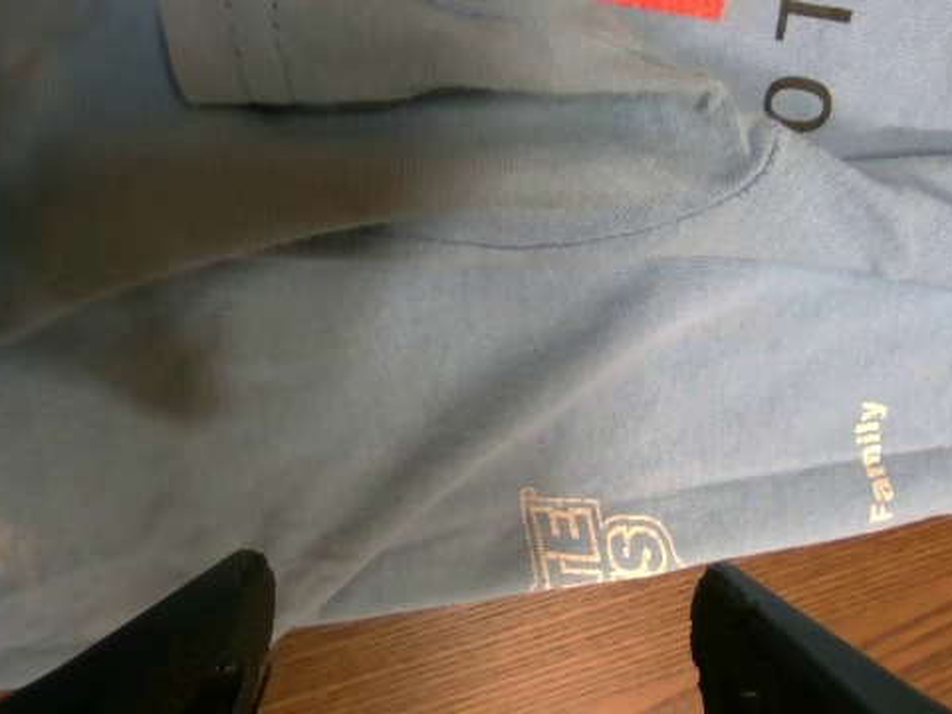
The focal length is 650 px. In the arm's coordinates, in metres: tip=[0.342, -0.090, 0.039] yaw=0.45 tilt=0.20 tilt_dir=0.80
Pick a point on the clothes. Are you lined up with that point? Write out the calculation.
Clothes: at (445, 357)
Where the gripper would land: (442, 432)
Gap right in the image ≈ 0.001 m
Gap up in the image ≈ 0.017 m
Image right, in the arm's axes = (cos(yaw), sin(yaw)) = (cos(0.45), sin(0.45)) = (0.900, 0.435)
Image up, in the arm's axes = (-sin(yaw), cos(yaw)) = (-0.435, 0.900)
Move = gap right × image right + gap up × image up = 0.001 × (0.900, 0.435) + 0.017 × (-0.435, 0.900) = (-0.006, 0.016) m
New position = tip + move = (0.342, -0.090) + (-0.006, 0.016) = (0.336, -0.074) m
Length of the move = √((-0.006)² + 0.016²) = 0.017 m
Lined up (within 0.02 m)? 0.017 < 0.02, so yes
